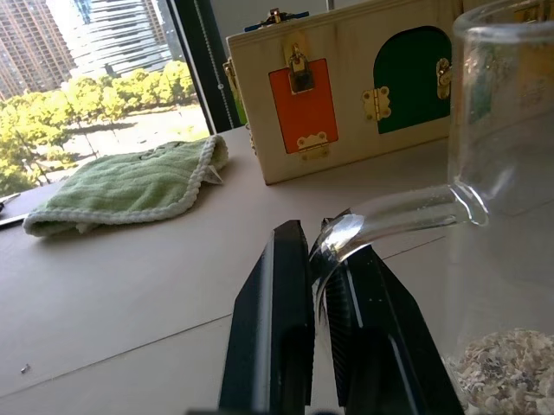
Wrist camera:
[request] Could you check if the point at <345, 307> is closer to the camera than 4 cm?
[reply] No
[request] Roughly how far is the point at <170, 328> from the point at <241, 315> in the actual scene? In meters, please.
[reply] 0.147 m
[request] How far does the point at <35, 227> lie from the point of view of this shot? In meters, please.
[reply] It's 0.343 m away.
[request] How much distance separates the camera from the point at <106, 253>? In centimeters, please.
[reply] Somewhere near 29.9 cm.
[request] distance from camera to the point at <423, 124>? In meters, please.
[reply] Somewhere near 0.318 m.
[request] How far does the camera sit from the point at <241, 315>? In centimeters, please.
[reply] The point at <241, 315> sits about 6.6 cm away.
